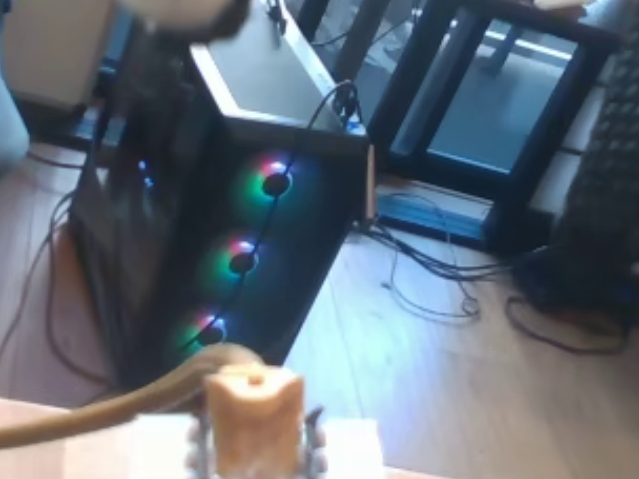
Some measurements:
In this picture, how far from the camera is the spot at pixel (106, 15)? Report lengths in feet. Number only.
7.4
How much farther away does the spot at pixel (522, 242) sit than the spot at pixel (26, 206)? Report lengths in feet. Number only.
2.0
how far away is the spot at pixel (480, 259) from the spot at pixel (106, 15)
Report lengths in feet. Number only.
3.1
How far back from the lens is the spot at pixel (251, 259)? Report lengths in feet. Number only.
5.9
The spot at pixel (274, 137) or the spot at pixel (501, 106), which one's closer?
spot at pixel (274, 137)
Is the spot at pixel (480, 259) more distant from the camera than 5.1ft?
yes
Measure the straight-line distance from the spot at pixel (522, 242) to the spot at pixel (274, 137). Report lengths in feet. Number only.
4.1
